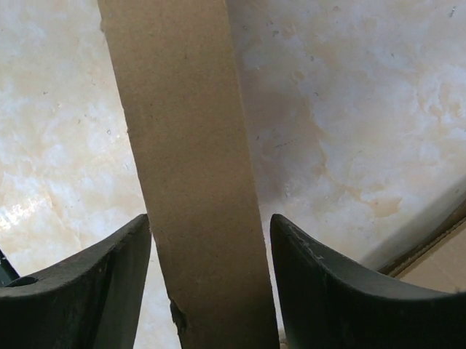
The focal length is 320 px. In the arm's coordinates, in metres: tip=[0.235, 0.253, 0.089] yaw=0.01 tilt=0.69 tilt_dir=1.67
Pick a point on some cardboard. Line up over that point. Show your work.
Cardboard: pixel (172, 70)
Going straight down, the gripper lands at: (220, 186)
Gap right in the image ≈ -0.004 m
Gap up in the image ≈ 0.059 m
Image right, in the arm's axes = (cos(yaw), sin(yaw)) = (cos(0.01), sin(0.01)) = (1.000, 0.010)
Image up, in the arm's axes = (-sin(yaw), cos(yaw)) = (-0.010, 1.000)
Move = gap right × image right + gap up × image up = -0.004 × (1.000, 0.010) + 0.059 × (-0.010, 1.000) = (-0.005, 0.059) m
New position = tip + move = (0.235, 0.253) + (-0.005, 0.059) = (0.230, 0.312) m
Distance to move = √((-0.005)² + 0.059²) = 0.059 m
Already lined up (within 0.02 m)? 0.059 ≥ 0.02, so no
